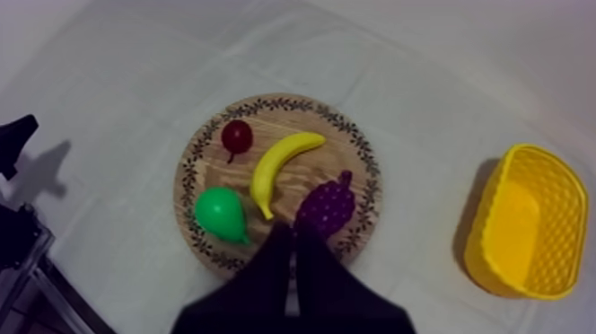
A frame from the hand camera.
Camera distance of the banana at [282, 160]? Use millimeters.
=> I'd estimate 499 mm.
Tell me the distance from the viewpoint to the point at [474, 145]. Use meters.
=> The depth is 0.547 m.
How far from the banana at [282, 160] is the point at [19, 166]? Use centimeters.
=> Roughly 52.1 cm.
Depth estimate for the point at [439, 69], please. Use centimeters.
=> It's about 60.7 cm away.
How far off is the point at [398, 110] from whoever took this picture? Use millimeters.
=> Its depth is about 568 mm.
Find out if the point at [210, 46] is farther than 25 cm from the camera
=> Yes
